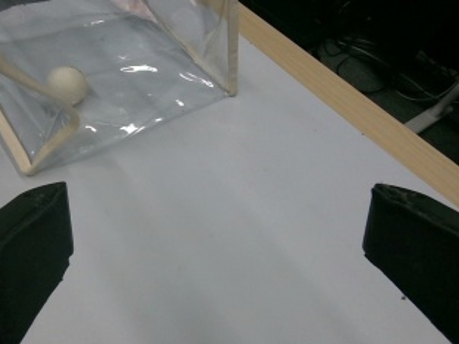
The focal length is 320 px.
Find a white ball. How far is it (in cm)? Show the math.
Position in the image: (66, 80)
Endpoints: (54, 68), (83, 97)
Size in pixels = √((83 − 54)² + (97 − 68)²) = 41 px
Physical size ≈ 4.0 cm
Depth = focal length × physical size ÷ size in pixels = 320 × 4.0 ÷ 41 = 31.2 cm
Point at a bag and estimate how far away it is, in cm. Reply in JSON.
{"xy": [72, 58], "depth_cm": 38.2}
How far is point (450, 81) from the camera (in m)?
1.509
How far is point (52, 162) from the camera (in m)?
0.294
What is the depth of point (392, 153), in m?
0.387
